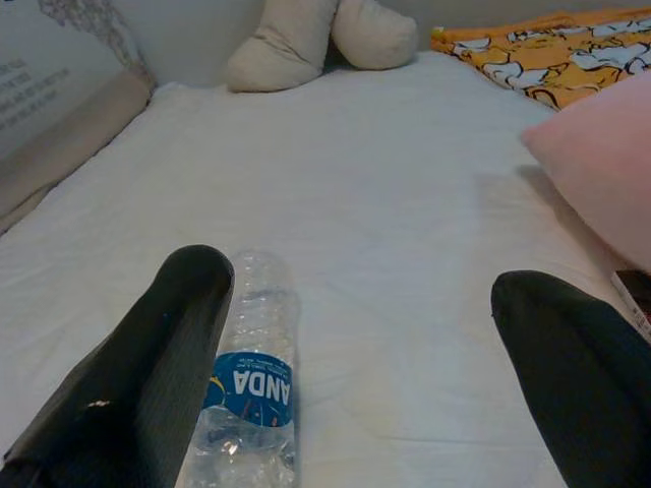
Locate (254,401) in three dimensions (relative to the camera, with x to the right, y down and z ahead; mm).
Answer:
(-43, 90, 245)

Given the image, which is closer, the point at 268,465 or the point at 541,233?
the point at 268,465

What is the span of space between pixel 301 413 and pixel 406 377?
0.254ft

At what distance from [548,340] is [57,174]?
812 mm

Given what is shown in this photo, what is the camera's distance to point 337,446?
0.26m

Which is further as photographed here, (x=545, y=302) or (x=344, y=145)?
(x=344, y=145)

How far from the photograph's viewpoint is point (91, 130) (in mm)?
816

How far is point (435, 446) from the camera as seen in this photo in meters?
0.25

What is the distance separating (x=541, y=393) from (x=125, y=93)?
3.569 feet

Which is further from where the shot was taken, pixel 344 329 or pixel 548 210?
pixel 548 210

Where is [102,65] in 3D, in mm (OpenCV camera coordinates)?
(-492, -398, 903)

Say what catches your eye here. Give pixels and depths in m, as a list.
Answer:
- blue label [249, 381]: 0.252 m

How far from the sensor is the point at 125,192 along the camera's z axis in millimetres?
626

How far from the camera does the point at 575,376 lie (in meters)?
0.07

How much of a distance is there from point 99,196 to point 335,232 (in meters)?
0.40

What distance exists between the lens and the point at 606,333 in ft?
0.23

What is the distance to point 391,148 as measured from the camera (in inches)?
24.48

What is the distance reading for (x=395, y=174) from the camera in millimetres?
553
